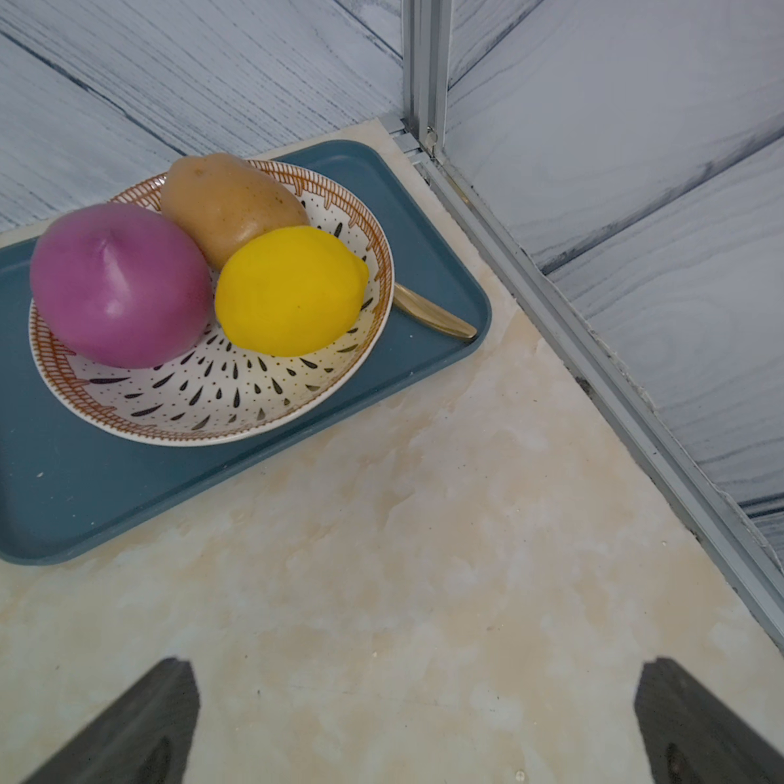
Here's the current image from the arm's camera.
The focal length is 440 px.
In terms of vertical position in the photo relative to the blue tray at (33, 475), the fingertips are further down.
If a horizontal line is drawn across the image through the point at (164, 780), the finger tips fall above it.
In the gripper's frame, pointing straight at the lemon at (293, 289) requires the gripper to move up.
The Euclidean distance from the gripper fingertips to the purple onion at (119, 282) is 217 millimetres.
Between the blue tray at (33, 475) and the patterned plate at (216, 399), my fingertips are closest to the patterned plate.
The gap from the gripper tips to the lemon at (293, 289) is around 179 millimetres.
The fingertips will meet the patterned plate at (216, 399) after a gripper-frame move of 125 millimetres left, 22 millimetres down and 163 millimetres forward.
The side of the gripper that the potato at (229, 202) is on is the left.
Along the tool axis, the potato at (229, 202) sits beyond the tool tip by 205 millimetres.
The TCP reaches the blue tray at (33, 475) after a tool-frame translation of 221 millimetres left, 52 millimetres down and 136 millimetres forward.
